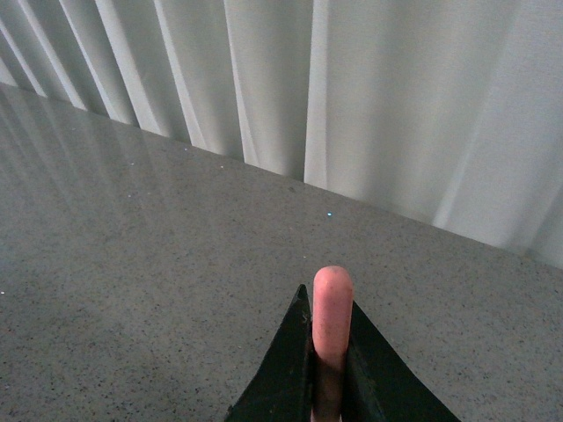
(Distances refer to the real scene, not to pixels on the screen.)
Q1. How far is the spot at pixel 469,141 located from the spot at pixel 142,105?
A1. approx. 22.3 inches

Q2. Which is farther out, the spot at pixel 142,105 or the spot at pixel 454,225?
A2. the spot at pixel 142,105

Q3. distance camera the spot at pixel 411,169
A3. approx. 18.9 inches

Q4. camera to the spot at pixel 42,161 distance pls
A4. approx. 25.4 inches

